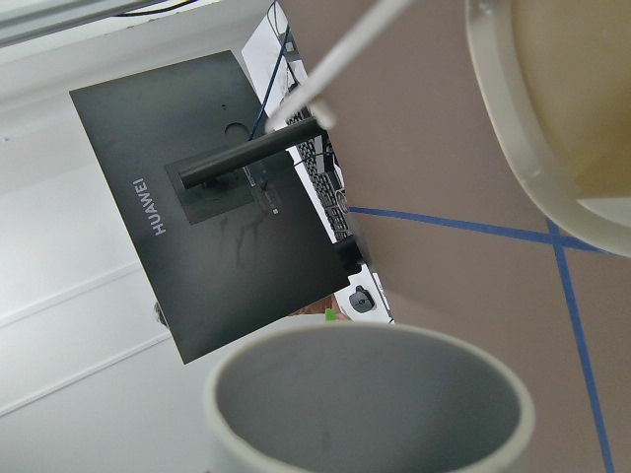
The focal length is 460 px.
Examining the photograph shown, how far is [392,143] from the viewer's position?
55.2 centimetres

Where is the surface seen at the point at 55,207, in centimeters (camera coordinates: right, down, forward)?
(-133.5, -14.1, 232.9)

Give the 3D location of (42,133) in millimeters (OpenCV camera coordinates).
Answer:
(-1371, -509, 2277)

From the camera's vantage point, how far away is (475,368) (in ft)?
0.449

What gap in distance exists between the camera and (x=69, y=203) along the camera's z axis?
2347 mm

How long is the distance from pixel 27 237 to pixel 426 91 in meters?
2.432

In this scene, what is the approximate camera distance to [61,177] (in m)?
2.324

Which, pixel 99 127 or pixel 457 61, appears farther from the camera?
pixel 99 127

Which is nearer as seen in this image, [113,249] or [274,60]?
[274,60]

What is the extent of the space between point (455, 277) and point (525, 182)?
0.380m

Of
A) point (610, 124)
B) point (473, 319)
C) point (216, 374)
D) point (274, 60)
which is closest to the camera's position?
point (216, 374)

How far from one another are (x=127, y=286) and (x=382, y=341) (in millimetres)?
2555

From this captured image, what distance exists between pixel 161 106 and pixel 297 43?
0.311 meters

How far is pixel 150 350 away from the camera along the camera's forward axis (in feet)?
8.330

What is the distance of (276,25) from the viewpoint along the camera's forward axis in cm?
98.6

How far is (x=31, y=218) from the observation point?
2.299 metres

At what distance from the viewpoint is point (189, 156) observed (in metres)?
0.825

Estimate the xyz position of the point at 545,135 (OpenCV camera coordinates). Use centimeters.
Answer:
(9.5, -4.1, 18.8)

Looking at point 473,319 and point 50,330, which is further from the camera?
point 50,330

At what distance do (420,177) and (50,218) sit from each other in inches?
91.71

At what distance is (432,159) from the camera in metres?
0.491

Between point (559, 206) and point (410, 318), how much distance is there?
572mm

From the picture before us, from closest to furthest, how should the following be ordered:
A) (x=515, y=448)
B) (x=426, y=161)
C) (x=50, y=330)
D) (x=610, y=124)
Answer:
(x=515, y=448)
(x=610, y=124)
(x=426, y=161)
(x=50, y=330)
